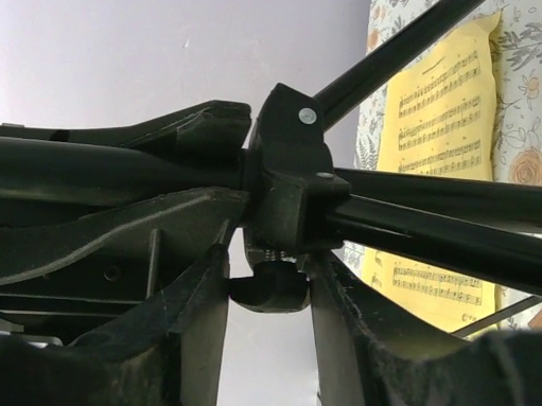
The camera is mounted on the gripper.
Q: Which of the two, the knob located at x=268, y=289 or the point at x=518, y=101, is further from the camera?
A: the point at x=518, y=101
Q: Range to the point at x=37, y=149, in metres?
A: 0.148m
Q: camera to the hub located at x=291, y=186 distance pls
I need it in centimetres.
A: 14.5cm
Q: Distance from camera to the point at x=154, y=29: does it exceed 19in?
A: yes
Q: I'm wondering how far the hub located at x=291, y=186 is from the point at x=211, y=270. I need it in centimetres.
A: 4.2cm
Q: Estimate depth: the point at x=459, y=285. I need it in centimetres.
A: 43.0cm
